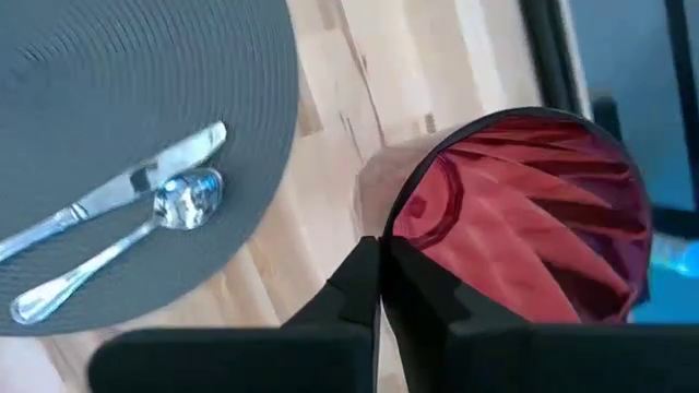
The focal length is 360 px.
How far from the camera would you say the spoon near 132,234 is? Tell me briefly. Estimated at 254 mm.
Could you check if the knife near 121,186 is closer to the camera than 190 mm? Yes or no? No.
From the viewpoint of this shot, is the spot at 220,52 under 170 mm away? Yes or no? No.
What is the depth value of the spot at 106,246? Tell me briefly. 253 mm, roughly.
Determine the distance from the spoon near 132,234 to the knife near 121,186. Answer in a sentence. I'd say 35 mm.
What's the distance from my viewpoint to the spot at 466,39? Tell me briefly. About 276 mm.
What distance is the spot at 203,38 from the camera at? Answer in a sentence. I'd estimate 245 mm.
